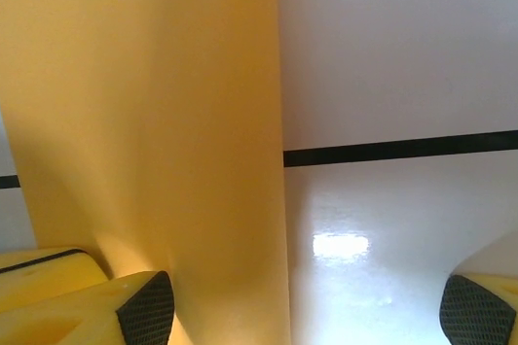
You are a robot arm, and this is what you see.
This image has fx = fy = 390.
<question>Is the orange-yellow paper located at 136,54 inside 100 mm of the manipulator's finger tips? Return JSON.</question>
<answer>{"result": true}</answer>
